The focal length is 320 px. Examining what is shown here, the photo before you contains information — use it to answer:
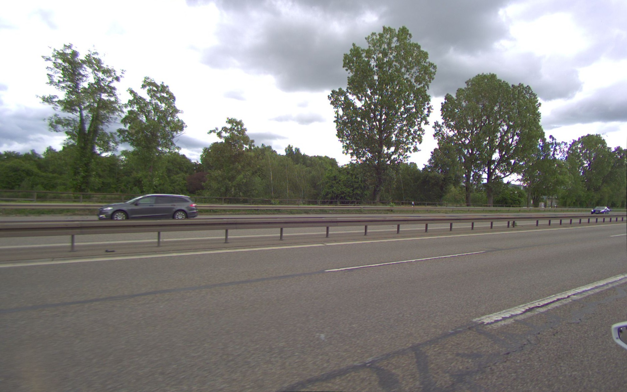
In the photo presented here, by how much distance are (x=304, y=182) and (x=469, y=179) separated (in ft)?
111

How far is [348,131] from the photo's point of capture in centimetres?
4507

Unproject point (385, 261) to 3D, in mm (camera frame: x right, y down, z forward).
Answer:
(1606, 1403, 7434)

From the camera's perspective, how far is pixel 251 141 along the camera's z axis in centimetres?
3664

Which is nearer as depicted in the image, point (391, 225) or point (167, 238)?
point (167, 238)

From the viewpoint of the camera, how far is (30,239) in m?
8.85

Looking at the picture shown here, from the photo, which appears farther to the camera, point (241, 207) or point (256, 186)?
point (256, 186)

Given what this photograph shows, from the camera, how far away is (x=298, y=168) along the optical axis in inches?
1761

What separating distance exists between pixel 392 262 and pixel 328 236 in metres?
4.43

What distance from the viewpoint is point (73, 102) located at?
1085 inches

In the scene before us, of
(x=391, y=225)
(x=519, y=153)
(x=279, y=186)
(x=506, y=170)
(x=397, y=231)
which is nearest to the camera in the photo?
(x=397, y=231)

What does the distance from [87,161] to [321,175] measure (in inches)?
1182

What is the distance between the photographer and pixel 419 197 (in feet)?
193

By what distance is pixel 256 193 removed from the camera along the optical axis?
129 ft

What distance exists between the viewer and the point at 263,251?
8289 millimetres

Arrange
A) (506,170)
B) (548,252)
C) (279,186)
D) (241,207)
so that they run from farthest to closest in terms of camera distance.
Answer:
(506,170), (279,186), (241,207), (548,252)

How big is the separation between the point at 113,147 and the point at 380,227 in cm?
2524

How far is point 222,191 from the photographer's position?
3343cm

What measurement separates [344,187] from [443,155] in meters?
21.4

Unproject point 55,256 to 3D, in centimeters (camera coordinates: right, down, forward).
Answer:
(-556, 120, 687)

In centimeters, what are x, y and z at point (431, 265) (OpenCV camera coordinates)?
(260, 144, 722)

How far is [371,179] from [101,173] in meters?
31.0

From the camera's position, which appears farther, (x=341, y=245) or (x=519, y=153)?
(x=519, y=153)
